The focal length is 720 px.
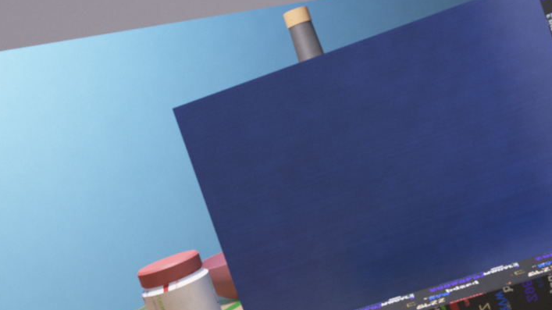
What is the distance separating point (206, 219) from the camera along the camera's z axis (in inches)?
44.99

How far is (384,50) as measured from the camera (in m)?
0.57

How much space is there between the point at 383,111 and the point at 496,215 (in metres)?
0.12

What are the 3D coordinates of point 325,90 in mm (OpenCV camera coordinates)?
(40, -52, 574)

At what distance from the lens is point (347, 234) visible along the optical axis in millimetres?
580

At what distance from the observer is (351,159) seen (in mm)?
576

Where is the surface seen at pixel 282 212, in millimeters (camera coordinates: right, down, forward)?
(5, 46, 583)

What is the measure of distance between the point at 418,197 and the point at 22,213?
578mm

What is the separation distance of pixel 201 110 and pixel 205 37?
0.67m

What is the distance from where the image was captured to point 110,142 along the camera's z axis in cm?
105.1

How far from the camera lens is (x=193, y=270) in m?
0.60

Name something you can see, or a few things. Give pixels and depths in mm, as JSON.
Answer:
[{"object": "jar", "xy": [184, 306], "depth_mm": 591}]

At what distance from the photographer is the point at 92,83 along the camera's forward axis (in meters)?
1.05

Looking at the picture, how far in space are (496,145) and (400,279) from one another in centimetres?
13.0

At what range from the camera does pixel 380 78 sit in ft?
1.87
